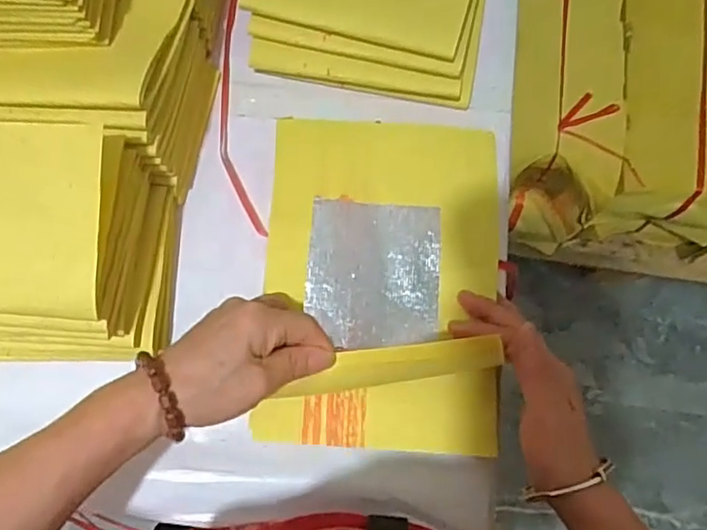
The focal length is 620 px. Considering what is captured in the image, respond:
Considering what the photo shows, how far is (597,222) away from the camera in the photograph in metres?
1.151

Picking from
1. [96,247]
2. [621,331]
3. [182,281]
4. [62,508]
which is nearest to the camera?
[62,508]

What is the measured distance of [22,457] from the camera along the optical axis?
0.295 metres

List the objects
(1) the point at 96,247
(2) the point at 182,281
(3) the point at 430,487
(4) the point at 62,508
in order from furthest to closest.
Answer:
(2) the point at 182,281 → (3) the point at 430,487 → (1) the point at 96,247 → (4) the point at 62,508

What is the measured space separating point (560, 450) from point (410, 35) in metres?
0.294

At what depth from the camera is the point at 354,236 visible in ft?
1.403

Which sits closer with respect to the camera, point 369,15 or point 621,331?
point 369,15

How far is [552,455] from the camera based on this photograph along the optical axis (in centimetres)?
37.0

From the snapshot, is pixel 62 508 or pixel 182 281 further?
pixel 182 281

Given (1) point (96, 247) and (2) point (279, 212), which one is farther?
(2) point (279, 212)

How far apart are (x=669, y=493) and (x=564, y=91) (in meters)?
0.863

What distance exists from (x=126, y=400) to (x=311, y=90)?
0.964 ft

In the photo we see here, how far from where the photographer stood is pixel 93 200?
335 mm

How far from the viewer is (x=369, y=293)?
423mm

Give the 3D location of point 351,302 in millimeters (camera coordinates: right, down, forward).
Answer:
(-2, 25, 421)

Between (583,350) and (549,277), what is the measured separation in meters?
0.178

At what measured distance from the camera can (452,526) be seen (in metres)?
0.404

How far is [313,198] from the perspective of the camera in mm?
436

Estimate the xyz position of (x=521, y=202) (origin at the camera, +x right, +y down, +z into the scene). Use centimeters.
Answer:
(30.4, -11.4, 114.4)

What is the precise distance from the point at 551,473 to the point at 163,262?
0.282 meters

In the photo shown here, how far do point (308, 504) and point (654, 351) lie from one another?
3.885 ft

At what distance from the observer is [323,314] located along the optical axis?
0.416 m

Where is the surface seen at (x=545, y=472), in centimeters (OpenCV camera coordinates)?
(11.3, 12.2, 37.1)
